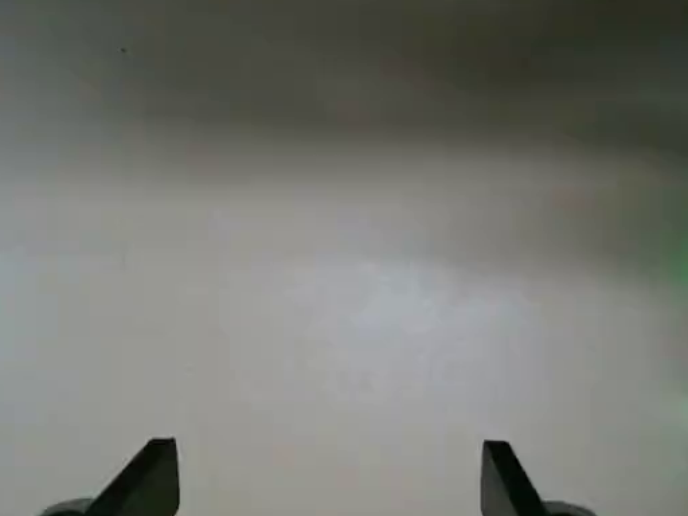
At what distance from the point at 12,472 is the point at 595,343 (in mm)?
620

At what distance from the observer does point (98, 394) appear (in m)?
0.511

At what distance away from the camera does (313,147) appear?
0.504 m

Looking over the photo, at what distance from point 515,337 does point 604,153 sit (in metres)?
0.214

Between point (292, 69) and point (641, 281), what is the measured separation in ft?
1.421

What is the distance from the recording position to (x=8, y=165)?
0.476m

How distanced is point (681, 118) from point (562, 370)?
0.297 metres

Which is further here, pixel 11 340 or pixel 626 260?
pixel 626 260

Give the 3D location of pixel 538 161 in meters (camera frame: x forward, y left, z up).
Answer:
(0.532, -0.199, 0.098)

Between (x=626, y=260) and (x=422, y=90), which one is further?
(x=626, y=260)

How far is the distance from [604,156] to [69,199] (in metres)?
0.529

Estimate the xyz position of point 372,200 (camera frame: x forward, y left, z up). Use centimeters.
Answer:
(51.8, -2.9, 5.6)

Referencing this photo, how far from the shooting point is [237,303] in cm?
51.5

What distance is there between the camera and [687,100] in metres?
0.541

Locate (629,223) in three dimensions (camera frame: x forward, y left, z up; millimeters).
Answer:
(552, -308, 37)

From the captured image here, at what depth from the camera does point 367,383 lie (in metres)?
0.542

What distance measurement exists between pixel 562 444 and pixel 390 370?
225 mm

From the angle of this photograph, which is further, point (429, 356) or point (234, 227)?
point (429, 356)

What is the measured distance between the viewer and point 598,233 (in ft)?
1.803

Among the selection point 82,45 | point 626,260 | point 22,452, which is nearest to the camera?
point 82,45

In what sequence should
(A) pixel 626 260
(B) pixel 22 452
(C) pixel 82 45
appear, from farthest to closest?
(A) pixel 626 260, (B) pixel 22 452, (C) pixel 82 45

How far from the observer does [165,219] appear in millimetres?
498

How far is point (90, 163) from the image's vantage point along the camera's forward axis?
19.06 inches
